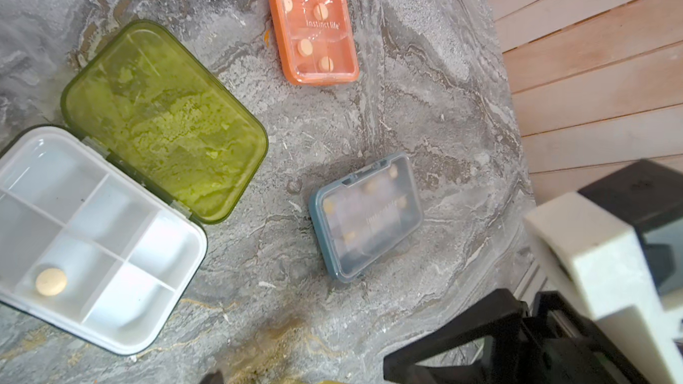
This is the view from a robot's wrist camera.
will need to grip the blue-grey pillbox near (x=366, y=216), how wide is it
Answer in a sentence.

My estimate is 6.3 centimetres.

